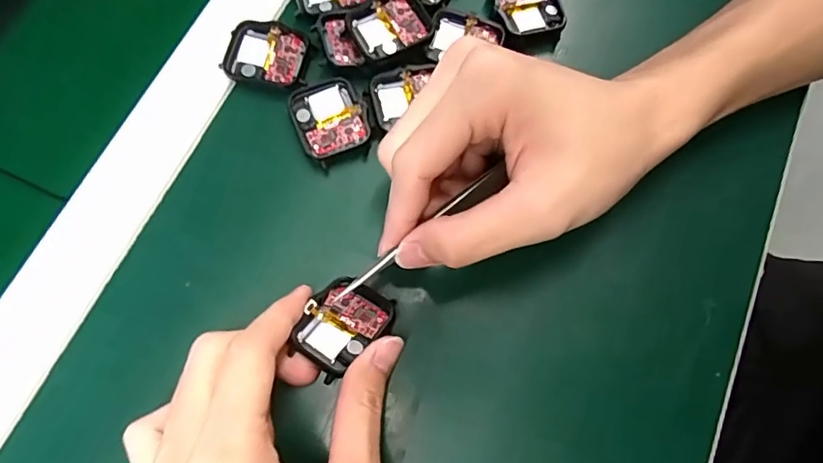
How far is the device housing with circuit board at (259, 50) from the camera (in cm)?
27.5
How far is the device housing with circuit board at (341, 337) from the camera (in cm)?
23.1
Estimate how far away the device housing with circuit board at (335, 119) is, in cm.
26.6
